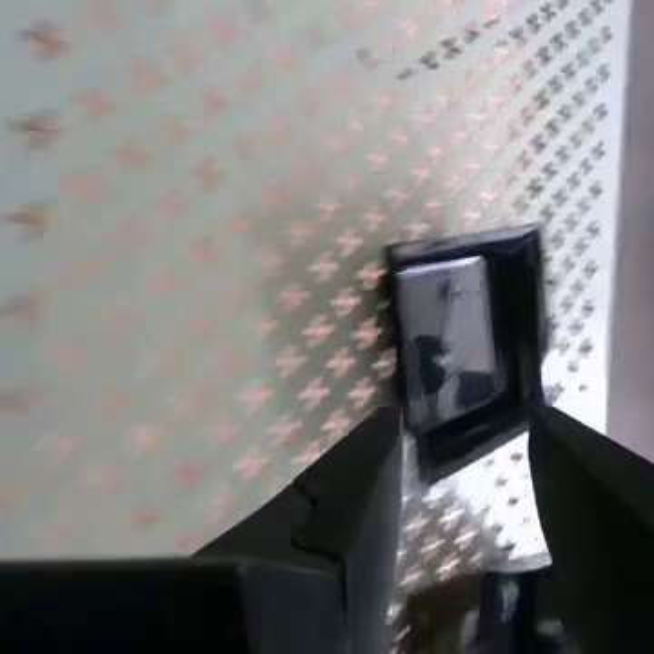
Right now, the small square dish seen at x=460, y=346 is 6.3 centimeters from the gripper tips.
